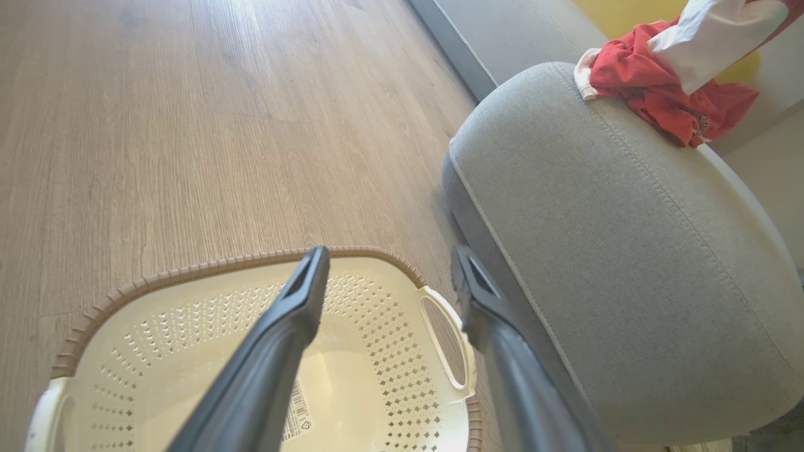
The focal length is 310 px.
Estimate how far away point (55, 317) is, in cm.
28.9
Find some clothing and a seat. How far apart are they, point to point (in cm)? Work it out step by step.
Clothing: at (659, 94), depth: about 39.8 cm
Seat: at (628, 251), depth: about 37.3 cm
Offset across the image: about 21.8 cm
Depth offset = 39.8 - 37.3 = 2.5 cm
Straight-line distance = sqrt(offset across the image^2 + depth offset^2) = sqrt(21.8^2 + 2.5^2) = 21.9 cm
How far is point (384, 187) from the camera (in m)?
0.624
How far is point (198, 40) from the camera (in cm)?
58.9
